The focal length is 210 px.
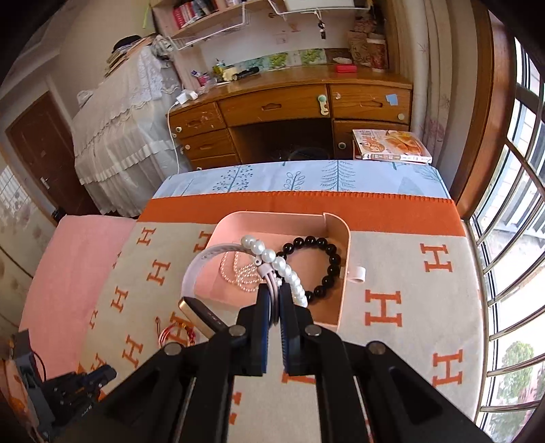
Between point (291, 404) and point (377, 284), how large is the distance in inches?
6.73

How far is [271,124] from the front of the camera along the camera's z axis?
1.022 metres

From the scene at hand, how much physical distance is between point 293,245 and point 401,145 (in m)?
0.549

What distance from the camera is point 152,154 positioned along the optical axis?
1.014 metres

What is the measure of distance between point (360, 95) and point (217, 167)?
0.848 metres

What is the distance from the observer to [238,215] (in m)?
0.292

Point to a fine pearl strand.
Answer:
(238, 276)

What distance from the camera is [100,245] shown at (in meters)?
0.653

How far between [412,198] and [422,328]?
0.679ft

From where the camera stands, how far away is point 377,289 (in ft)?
0.729

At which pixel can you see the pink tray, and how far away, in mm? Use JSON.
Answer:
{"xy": [344, 272], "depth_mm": 204}

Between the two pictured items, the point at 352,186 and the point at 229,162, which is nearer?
the point at 352,186

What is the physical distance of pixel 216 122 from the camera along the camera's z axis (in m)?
0.892

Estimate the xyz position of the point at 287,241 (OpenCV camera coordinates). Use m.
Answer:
(0.021, 0.010, 0.294)

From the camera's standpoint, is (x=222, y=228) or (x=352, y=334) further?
(x=222, y=228)

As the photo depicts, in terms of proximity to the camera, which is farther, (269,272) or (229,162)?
(229,162)

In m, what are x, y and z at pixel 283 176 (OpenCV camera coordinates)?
(0.020, -0.112, 0.391)

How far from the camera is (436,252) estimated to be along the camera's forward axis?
0.222m

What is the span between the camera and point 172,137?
3.396 ft

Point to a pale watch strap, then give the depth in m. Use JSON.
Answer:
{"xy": [197, 269], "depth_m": 0.138}

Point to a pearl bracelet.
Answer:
[272, 256]
